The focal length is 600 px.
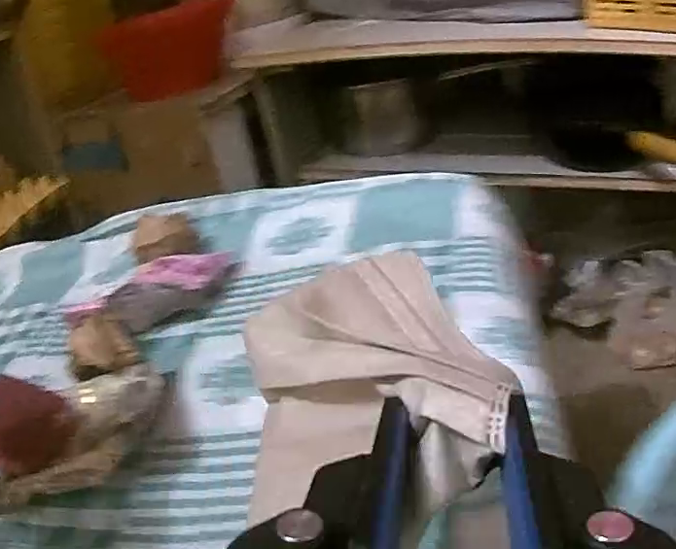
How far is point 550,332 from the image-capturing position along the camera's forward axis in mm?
991

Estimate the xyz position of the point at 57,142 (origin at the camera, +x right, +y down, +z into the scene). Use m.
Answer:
(-0.471, -0.209, 0.900)

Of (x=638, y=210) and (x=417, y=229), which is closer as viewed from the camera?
(x=417, y=229)

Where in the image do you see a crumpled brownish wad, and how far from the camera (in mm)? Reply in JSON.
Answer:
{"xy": [98, 426], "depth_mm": 309}

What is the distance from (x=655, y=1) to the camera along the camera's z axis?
57.2 cm

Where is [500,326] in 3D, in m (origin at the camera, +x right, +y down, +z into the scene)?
(0.088, 0.029, 0.317)

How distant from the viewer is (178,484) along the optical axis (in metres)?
0.277

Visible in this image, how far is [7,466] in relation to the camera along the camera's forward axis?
282 mm

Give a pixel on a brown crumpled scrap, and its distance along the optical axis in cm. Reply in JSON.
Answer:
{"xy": [164, 231], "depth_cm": 44.8}

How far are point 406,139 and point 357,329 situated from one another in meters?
0.795

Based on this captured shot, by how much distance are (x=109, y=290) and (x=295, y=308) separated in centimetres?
34.1

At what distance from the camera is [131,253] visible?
49.0 cm

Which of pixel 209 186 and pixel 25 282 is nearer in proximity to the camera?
pixel 25 282

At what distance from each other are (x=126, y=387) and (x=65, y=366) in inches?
3.28

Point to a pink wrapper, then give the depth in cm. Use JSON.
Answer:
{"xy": [177, 277], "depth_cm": 39.5}

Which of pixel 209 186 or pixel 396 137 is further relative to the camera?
pixel 396 137

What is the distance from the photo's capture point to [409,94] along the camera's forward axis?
875 mm

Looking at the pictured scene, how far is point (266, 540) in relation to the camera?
0.076 meters

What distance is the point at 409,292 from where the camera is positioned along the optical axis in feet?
0.515

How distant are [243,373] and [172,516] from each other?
0.326 ft
